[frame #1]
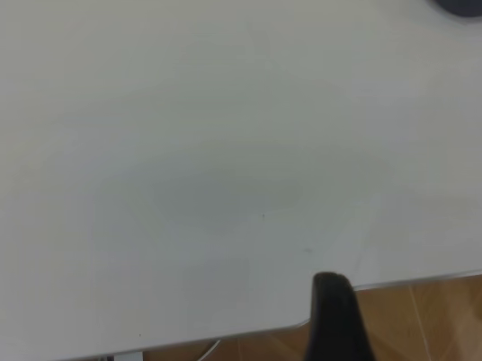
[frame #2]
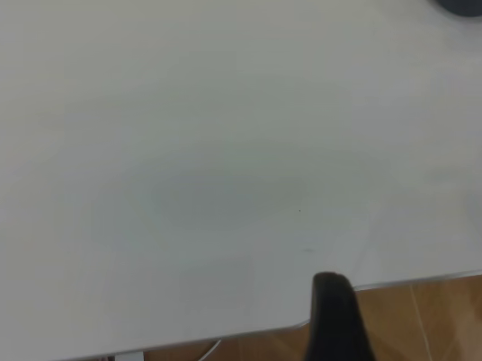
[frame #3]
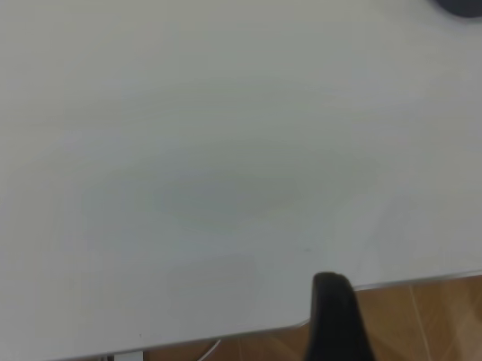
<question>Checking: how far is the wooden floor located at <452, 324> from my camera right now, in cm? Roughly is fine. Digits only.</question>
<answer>151</answer>
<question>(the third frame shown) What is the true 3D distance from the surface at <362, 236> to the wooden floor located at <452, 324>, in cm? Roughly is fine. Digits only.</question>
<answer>117</answer>
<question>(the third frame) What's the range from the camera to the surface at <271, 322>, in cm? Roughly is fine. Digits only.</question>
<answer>46</answer>
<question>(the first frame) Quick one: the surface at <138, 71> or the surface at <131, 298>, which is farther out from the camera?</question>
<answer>surface at <138, 71></answer>
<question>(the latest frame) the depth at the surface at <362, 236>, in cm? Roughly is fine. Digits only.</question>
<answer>49</answer>
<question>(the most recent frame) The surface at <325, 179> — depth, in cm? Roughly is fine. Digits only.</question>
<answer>51</answer>
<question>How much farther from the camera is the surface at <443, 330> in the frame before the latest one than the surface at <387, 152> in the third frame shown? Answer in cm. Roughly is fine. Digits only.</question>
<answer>98</answer>
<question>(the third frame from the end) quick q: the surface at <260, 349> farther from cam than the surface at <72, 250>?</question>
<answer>Yep.</answer>
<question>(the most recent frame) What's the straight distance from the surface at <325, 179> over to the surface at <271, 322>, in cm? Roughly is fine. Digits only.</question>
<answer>14</answer>
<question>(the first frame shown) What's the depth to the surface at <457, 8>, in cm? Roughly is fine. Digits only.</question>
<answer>57</answer>
